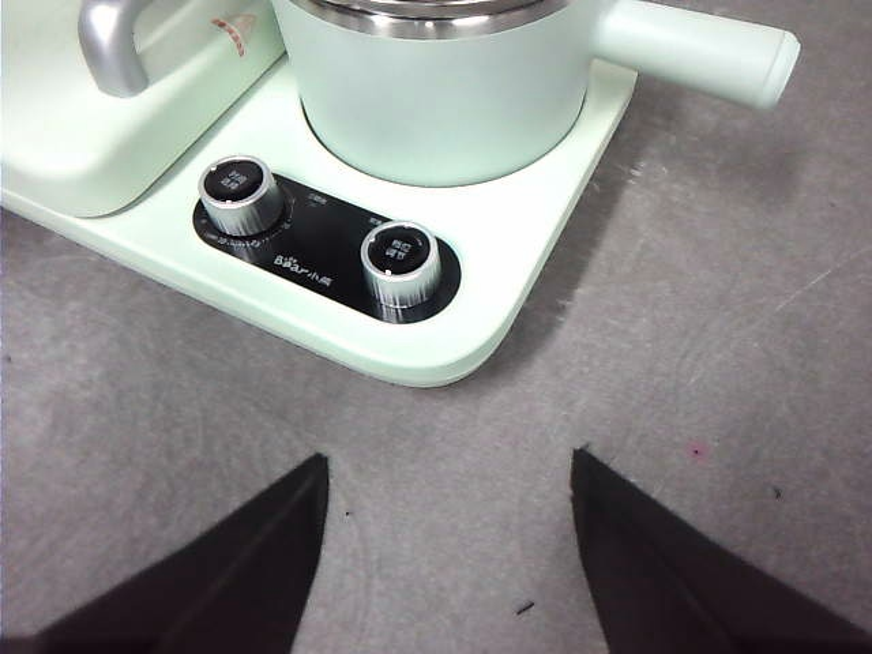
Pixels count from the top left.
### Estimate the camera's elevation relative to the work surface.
28.1 cm

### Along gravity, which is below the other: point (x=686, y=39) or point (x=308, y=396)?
point (x=308, y=396)

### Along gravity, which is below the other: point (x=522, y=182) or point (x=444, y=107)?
point (x=522, y=182)

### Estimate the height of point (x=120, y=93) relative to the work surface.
9.4 cm

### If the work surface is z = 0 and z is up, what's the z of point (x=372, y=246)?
7.4 cm

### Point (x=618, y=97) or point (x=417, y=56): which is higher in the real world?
point (x=417, y=56)

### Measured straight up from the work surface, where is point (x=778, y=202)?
0.0 cm

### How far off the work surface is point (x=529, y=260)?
5.5 cm

